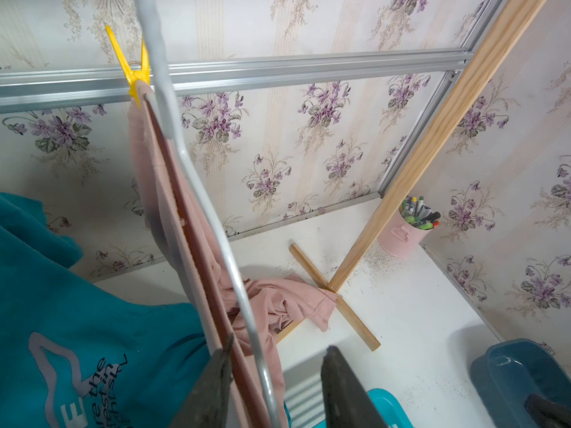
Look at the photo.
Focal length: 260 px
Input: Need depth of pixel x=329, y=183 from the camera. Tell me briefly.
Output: Maybe 74.2 centimetres.
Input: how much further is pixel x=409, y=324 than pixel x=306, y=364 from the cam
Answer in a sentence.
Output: It's 8.7 centimetres farther away.
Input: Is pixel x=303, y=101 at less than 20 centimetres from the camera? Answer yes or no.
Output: No.
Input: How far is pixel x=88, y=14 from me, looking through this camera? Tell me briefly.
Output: Somewhere near 28.9 centimetres.
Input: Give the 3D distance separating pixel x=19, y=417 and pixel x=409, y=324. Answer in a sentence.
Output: That's roughly 63.2 centimetres.
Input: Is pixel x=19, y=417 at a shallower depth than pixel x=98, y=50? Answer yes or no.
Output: Yes.
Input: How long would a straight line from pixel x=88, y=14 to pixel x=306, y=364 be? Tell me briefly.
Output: About 59.2 centimetres.
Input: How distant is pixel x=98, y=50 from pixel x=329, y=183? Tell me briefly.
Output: Best guess: 56.4 centimetres.
